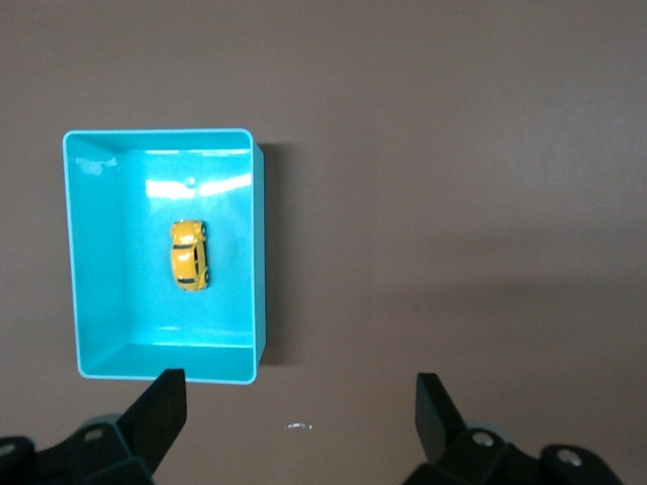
How far is the bin at (72, 253) from me, looking through this camera?
approx. 49.6 centimeters
Give an estimate of the distance between the bin at (72, 253) and the point at (209, 176).
approx. 20.6 centimeters
camera to the point at (209, 176) distance pls
approx. 57.9 centimeters
Can you tell me whether the point at (50, 463) or the point at (572, 443) is closer to the camera?
the point at (50, 463)
please estimate depth for the point at (495, 72)
approx. 53.5 centimeters
